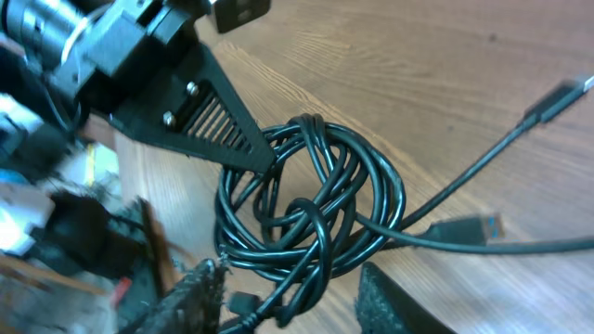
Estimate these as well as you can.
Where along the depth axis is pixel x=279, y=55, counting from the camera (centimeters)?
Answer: 67.0 centimeters
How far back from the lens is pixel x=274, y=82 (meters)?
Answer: 0.615 meters
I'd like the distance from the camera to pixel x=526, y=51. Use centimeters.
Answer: 37.2 centimeters
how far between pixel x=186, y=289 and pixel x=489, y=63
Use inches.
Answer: 17.9 inches
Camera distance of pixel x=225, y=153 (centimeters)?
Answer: 17.6 centimeters
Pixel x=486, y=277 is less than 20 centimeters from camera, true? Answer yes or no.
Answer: no
